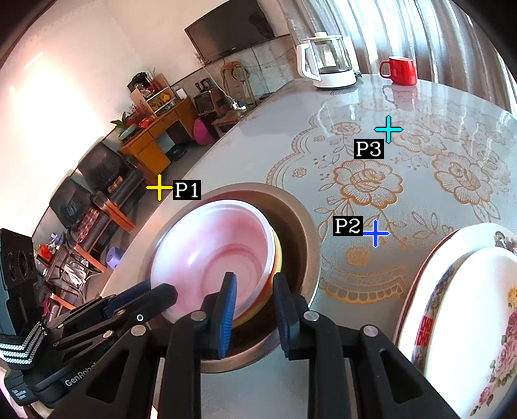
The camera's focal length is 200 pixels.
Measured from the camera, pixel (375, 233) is 16.6 cm away.
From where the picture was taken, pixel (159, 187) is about 233.0 cm away.
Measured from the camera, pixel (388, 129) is 25.1 cm away.
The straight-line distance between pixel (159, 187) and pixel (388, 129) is 254.8 cm.
